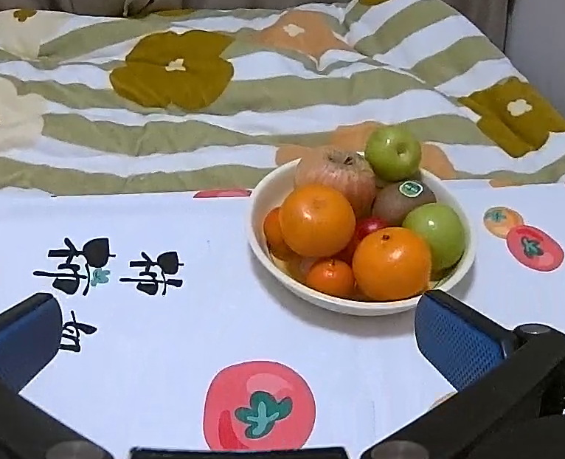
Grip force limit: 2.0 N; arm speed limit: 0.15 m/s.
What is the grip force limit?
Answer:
The grip force limit is 2.0 N.
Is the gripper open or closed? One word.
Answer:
Open
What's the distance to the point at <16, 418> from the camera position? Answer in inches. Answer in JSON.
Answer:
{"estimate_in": 2.7}
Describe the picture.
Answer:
A gripper faces a cream bowl of mixed fruit on a white printed cloth, with a striped floral cover behind it.
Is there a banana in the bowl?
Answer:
No, there is no banana visible in the bowl.
